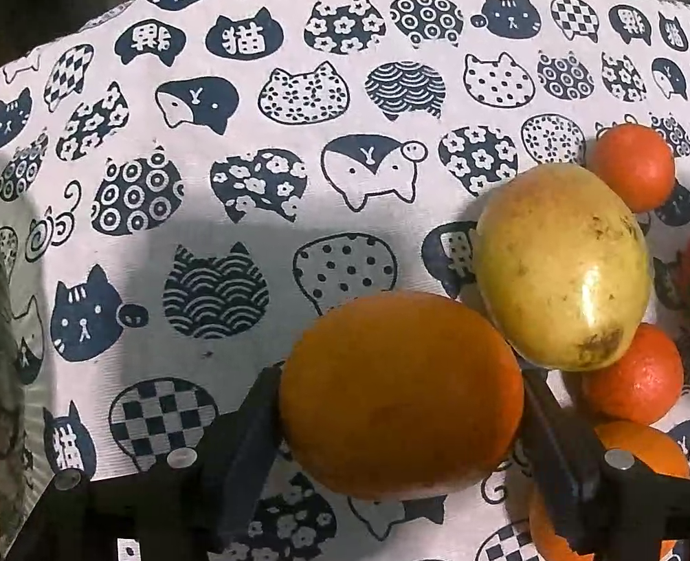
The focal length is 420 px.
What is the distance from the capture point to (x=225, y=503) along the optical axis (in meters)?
0.069

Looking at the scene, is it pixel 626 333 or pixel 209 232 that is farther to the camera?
pixel 209 232

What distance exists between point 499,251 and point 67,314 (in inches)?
6.33

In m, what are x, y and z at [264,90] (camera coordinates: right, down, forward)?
(-0.039, -0.086, 0.177)

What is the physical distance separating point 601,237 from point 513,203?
0.032 m

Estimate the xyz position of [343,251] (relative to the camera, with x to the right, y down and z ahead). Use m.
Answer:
(0.000, -0.011, 0.164)

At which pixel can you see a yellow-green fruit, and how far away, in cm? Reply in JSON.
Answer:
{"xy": [563, 269], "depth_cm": 11.3}

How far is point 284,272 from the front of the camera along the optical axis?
6.19 inches

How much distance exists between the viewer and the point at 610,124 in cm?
19.8

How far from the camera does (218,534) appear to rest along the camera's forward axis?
0.064 m

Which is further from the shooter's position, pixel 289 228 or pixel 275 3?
pixel 275 3

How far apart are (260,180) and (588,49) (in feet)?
0.703

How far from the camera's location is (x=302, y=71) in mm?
182

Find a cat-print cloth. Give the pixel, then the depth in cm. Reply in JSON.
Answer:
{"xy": [332, 111], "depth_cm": 18.0}

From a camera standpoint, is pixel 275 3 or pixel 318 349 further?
pixel 275 3

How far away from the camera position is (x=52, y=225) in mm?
150

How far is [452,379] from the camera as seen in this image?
8.7 centimetres

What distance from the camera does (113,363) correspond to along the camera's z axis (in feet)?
0.441

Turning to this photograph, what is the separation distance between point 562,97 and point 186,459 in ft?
0.783
